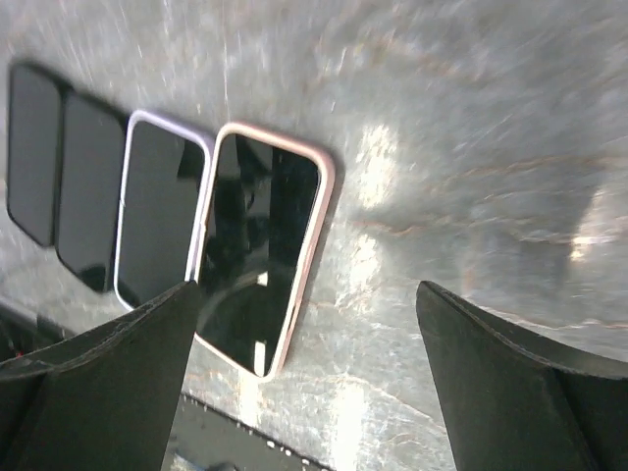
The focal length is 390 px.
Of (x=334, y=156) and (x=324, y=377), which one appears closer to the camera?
(x=334, y=156)

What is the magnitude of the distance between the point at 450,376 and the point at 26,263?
43.6cm

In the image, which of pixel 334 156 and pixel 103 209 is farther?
pixel 103 209

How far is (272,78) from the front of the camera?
0.21m

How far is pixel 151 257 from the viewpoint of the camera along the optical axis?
0.894ft

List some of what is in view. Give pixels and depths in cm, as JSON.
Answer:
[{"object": "pink-edged phone", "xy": [259, 260], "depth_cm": 22.5}]

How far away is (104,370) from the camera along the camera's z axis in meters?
0.08

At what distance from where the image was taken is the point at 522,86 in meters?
0.15

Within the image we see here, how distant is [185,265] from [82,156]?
0.12 meters

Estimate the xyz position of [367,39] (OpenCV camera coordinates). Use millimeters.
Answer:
(26, -93, 180)

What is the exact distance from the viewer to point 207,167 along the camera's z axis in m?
0.23

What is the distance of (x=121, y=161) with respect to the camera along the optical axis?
26.8 cm

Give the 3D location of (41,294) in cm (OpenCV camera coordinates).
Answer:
(-27.8, 6.0, 38.9)

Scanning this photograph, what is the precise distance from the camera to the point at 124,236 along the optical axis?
11.15 inches

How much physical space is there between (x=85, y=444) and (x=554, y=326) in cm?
17.7

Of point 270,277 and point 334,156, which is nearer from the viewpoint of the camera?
point 334,156

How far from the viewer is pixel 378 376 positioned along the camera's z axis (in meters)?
0.22

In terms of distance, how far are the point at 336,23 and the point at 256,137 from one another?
2.73 inches
